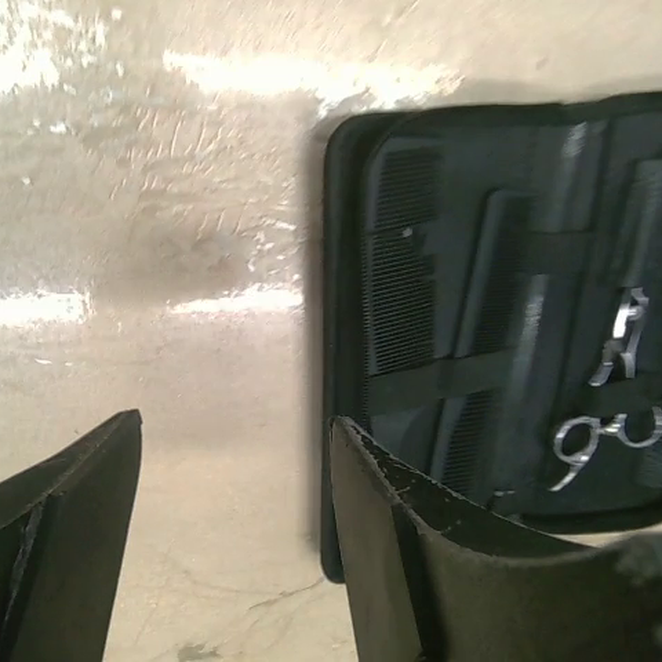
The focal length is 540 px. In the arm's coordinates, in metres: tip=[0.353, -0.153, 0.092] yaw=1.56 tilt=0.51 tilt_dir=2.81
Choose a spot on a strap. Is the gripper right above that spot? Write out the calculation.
Strap: pixel (450, 378)
Spot straight below the gripper: (209, 330)
Error right in the image ≈ 0.104 m
Error up in the image ≈ -0.025 m
Image right, in the arm's axes = (cos(yaw), sin(yaw)) = (cos(1.56), sin(1.56)) = (0.011, 1.000)
Image up, in the arm's axes = (-sin(yaw), cos(yaw)) = (-1.000, 0.011)
Move = error right × image right + error up × image up = 0.104 × (0.011, 1.000) + (-0.025) × (-1.000, 0.011) = (0.026, 0.104) m
Target = tip + move = (0.353, -0.153) + (0.026, 0.104) = (0.379, -0.049) m
Distance to move = √(0.026² + 0.104²) = 0.107 m
Lined up (within 0.02 m)? 0.107 ≥ 0.02, so no
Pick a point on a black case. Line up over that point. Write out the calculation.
Black case: pixel (486, 240)
Spot straight below the gripper: (209, 330)
Error right in the image ≈ 0.112 m
Error up in the image ≈ 0.035 m
Image right, in the arm's axes = (cos(yaw), sin(yaw)) = (cos(1.56), sin(1.56)) = (0.011, 1.000)
Image up, in the arm's axes = (-sin(yaw), cos(yaw)) = (-1.000, 0.011)
Move = error right × image right + error up × image up = 0.112 × (0.011, 1.000) + 0.035 × (-1.000, 0.011) = (-0.034, 0.112) m
Target = tip + move = (0.353, -0.153) + (-0.034, 0.112) = (0.319, -0.041) m
Distance to move = √((-0.034)² + 0.112²) = 0.117 m
Lined up to begin with (within 0.02 m)? 0.117 ≥ 0.02, so no
